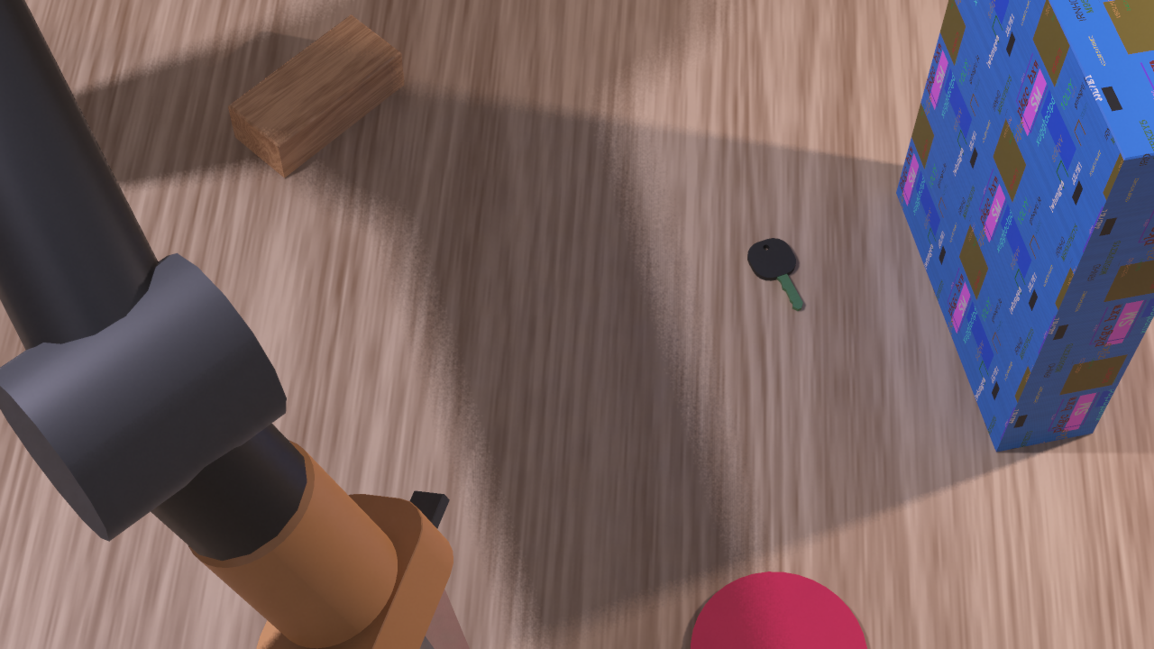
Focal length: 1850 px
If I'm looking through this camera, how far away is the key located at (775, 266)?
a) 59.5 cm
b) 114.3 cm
b) 114.3 cm
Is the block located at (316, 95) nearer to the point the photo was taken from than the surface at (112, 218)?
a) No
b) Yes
a) No
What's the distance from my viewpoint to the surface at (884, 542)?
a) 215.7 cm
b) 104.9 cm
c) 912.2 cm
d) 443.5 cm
b) 104.9 cm
